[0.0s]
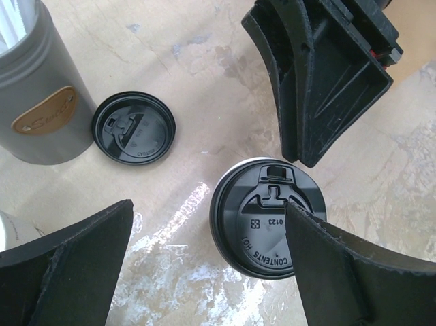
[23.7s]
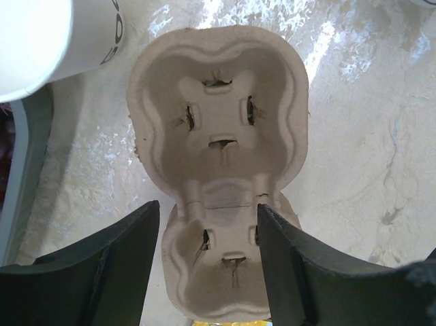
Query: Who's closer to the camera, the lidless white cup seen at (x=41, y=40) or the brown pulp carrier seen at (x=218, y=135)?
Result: Should be the lidless white cup.
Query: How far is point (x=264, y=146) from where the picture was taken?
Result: Point (x=264, y=146) sits about 0.194 metres away.
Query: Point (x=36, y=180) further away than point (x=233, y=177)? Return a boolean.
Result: true
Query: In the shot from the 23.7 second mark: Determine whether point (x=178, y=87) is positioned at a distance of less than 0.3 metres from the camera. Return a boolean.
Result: true
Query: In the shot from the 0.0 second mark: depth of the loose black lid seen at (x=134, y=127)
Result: Roughly 0.317 metres.
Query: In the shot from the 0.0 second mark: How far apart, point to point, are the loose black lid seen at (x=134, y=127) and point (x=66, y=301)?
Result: Looks like 0.255 metres.
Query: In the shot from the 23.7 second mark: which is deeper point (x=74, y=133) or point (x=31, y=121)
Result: Point (x=74, y=133), it's more distant.
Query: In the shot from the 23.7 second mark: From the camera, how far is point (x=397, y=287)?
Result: Point (x=397, y=287) sits about 0.039 metres away.
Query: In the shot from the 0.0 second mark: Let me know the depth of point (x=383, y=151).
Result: About 0.376 metres.
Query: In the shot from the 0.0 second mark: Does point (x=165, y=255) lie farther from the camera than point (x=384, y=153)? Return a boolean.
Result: false
